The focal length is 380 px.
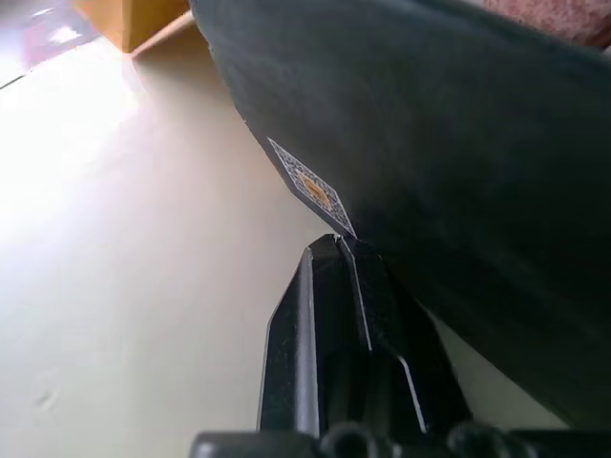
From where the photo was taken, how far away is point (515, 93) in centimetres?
4.4

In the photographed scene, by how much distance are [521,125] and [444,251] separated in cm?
2.5

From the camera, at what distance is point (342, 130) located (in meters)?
0.06

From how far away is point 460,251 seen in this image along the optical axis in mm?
61

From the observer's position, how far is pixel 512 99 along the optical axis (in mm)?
45

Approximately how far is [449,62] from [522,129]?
1.2 centimetres

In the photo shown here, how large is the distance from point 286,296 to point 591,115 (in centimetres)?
5.2

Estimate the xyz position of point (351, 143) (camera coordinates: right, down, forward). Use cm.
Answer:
(0.8, -1.5, 6.3)

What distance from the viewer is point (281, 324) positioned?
6.5 centimetres

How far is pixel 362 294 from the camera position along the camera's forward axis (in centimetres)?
6.7

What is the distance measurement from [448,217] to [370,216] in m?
0.02

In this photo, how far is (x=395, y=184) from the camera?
6.1cm

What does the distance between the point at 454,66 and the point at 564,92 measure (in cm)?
1.3

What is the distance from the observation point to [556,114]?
42 mm

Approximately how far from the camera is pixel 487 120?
0.05m

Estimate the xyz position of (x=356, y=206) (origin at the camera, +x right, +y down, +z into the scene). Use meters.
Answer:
(0.011, -0.005, 0.079)

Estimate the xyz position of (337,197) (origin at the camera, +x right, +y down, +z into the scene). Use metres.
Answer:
(0.007, -0.007, 0.085)

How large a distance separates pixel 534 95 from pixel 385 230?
0.04 metres
